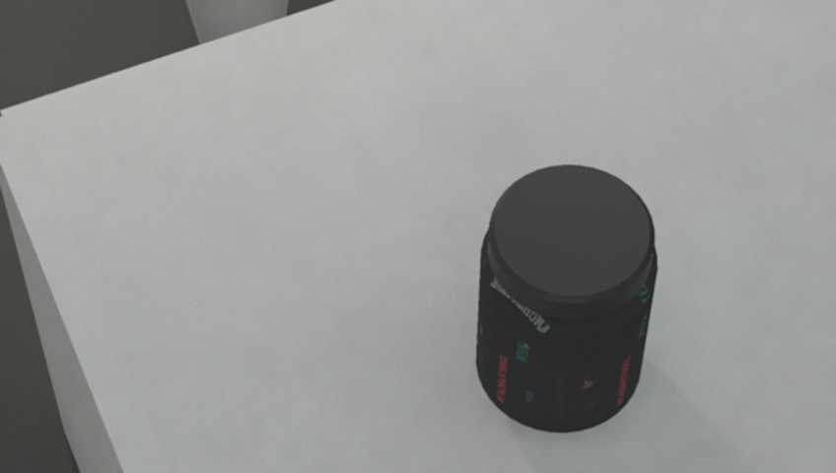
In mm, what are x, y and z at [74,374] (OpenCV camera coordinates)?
(-142, 57, 967)

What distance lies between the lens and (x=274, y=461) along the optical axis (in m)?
0.887

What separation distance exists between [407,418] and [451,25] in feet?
0.628

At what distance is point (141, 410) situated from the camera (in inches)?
35.38

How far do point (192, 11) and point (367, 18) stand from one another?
30.7 centimetres

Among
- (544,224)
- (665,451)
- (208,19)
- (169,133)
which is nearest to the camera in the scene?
(544,224)

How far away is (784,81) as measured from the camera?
98.6 cm

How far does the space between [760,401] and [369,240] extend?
16.8cm

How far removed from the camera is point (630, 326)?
2.748 ft

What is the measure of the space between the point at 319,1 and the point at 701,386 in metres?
0.514

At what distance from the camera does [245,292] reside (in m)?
0.928

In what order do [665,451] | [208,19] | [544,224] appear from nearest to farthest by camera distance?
[544,224] → [665,451] → [208,19]

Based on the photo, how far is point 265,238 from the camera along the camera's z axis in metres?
0.942

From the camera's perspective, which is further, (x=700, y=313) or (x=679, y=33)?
(x=679, y=33)

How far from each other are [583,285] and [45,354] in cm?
38.8

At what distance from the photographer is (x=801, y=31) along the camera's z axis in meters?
1.000

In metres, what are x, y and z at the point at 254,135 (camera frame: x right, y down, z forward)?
(-0.067, -0.042, 0.970)

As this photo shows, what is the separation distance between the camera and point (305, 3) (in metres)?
1.351

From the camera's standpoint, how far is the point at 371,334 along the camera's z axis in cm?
91.8

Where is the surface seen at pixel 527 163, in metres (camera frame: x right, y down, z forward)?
(0.045, -0.030, 0.962)

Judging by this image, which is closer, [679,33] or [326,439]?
[326,439]

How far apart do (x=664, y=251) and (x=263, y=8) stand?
0.404 m
